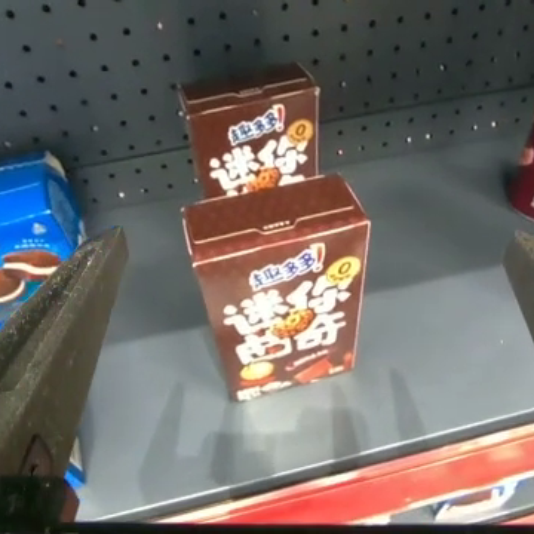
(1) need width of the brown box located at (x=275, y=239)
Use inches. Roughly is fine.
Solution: about 4 in
